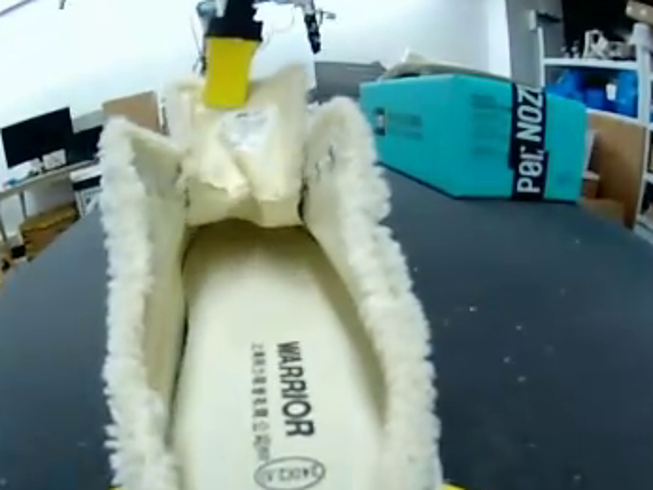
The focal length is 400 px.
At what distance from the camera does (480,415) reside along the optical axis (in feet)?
0.428

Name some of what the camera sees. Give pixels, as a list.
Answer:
- cream insole [268, 406]

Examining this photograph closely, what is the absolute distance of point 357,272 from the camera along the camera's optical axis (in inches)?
4.01

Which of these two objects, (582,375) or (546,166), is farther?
(546,166)

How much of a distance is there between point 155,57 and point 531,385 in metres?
3.468

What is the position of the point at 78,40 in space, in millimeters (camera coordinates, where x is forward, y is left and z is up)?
(2575, 1965, 1909)

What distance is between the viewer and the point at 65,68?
8.560 ft

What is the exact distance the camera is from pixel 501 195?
456 mm

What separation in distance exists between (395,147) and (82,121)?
10.120 ft

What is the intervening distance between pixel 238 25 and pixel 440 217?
0.266m

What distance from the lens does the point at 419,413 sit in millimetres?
73

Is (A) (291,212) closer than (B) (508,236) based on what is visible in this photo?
Yes

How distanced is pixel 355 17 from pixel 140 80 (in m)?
1.884

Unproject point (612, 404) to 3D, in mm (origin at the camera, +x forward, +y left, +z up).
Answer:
(130, -128, -59)

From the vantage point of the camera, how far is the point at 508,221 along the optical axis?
0.372m

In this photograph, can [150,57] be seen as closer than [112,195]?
No

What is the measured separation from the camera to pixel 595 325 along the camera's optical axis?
0.623 feet

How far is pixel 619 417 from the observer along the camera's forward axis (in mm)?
122
